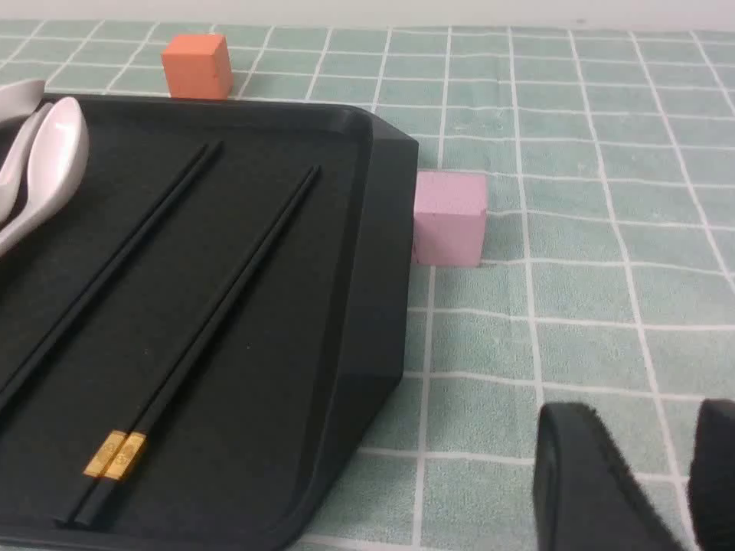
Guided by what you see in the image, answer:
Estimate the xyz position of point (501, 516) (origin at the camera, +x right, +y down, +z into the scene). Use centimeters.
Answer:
(4.8, 8.6, 24.6)

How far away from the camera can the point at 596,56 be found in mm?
519

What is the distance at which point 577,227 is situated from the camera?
368 millimetres

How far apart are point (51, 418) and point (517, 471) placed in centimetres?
18.5

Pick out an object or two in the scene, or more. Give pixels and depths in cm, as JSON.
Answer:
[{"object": "small pale pink cube", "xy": [449, 218], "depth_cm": 32.5}, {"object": "black tray", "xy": [380, 252], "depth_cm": 30.6}]

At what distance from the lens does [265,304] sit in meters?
0.324

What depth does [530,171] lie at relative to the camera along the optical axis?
1.343ft

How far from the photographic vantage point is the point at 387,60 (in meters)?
0.521

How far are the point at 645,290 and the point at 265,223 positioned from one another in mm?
193

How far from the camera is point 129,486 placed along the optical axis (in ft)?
0.845

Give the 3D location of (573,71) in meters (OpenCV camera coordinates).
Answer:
(0.147, -0.146, 0.503)

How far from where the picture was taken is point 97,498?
251 mm

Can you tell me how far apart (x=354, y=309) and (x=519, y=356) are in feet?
0.255

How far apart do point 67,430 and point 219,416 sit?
0.060 metres

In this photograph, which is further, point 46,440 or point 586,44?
point 586,44

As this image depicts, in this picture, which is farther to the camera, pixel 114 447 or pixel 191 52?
pixel 191 52

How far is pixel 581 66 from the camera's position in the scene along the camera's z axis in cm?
50.9

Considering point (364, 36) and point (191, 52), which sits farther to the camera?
point (364, 36)
